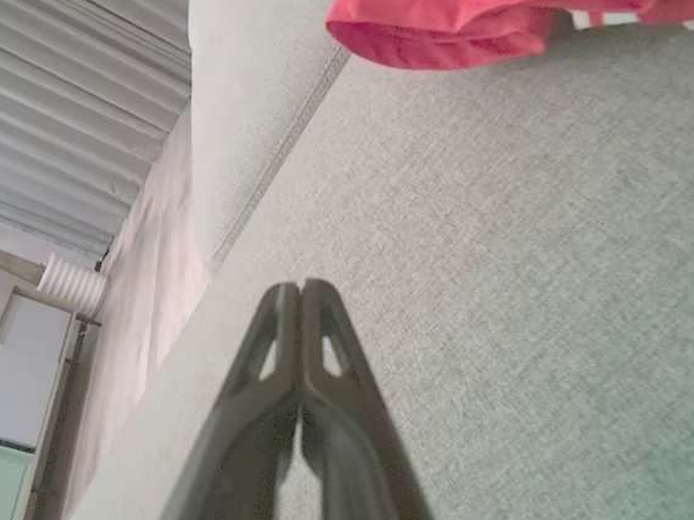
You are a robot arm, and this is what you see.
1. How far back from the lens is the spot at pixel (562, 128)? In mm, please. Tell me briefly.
The spot at pixel (562, 128) sits about 196 mm away.
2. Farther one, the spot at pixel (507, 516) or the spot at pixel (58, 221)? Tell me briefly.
The spot at pixel (58, 221) lies farther out.
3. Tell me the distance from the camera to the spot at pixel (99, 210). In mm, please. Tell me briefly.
4021 mm.
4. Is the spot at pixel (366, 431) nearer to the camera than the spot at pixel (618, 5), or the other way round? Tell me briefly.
The closer one is the spot at pixel (366, 431).
